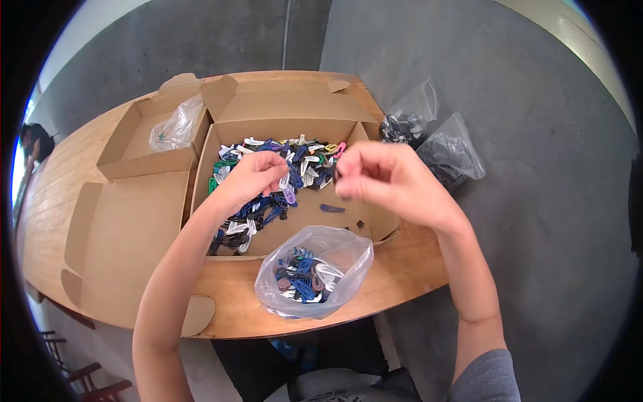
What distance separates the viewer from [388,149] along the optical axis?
16.9 cm

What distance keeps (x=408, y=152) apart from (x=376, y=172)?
0.049 m

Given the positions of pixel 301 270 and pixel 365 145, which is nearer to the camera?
pixel 365 145

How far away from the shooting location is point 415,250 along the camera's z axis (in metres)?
0.385

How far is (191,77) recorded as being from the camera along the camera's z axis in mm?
424

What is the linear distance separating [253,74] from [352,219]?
64.7 centimetres

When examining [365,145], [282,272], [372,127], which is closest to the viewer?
[365,145]

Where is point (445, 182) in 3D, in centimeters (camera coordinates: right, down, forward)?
(22.0, -4.0, 34.8)

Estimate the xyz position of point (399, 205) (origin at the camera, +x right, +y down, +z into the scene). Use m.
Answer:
(0.059, 0.002, 0.171)

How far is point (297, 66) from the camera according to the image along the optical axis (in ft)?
3.624

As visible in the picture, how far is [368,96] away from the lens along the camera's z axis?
65.2cm

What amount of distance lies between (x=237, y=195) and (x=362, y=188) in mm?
155

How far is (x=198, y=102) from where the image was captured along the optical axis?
36.6 centimetres

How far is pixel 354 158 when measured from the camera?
0.191 m

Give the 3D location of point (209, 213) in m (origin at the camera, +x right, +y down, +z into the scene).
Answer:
(-0.148, 0.011, 0.221)

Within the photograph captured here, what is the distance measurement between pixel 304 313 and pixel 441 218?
162mm

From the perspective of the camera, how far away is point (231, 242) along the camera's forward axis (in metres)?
0.323

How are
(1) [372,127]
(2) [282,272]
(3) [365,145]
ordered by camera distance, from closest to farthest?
(3) [365,145] < (2) [282,272] < (1) [372,127]

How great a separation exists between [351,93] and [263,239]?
56.4 centimetres

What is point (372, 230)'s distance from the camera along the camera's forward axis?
39.3cm

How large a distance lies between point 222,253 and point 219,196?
13.5cm

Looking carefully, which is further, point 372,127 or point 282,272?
point 372,127
